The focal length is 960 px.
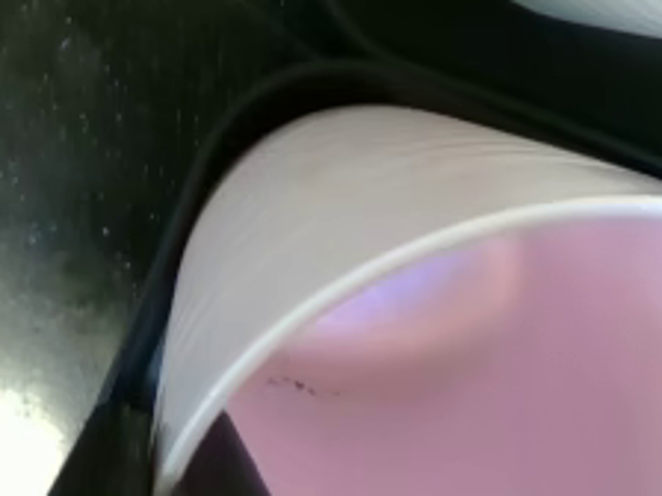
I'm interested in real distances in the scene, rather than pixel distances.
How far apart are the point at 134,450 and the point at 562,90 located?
0.424 ft

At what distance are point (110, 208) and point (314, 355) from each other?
0.05 meters

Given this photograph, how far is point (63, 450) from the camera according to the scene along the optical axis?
182 millimetres

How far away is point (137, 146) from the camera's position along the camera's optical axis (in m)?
0.18

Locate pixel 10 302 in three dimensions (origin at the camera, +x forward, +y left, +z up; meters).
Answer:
(0.176, 0.061, -0.011)

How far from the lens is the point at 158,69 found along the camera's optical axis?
6.95 inches

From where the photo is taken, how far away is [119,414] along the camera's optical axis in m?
0.10

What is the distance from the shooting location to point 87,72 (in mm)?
174

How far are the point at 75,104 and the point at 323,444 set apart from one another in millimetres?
75

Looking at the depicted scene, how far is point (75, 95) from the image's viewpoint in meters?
0.17

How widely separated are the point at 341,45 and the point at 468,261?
0.05m

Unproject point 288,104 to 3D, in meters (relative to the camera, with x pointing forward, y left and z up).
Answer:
(0.182, 0.008, 0.027)

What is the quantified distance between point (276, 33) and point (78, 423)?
0.08 meters

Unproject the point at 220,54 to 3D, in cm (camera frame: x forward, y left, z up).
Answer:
(17.9, 2.1, 3.6)

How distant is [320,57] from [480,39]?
0.03 metres

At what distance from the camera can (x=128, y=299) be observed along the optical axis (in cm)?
18.1

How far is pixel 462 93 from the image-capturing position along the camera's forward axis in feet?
0.61

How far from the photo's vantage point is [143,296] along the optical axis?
0.595 feet
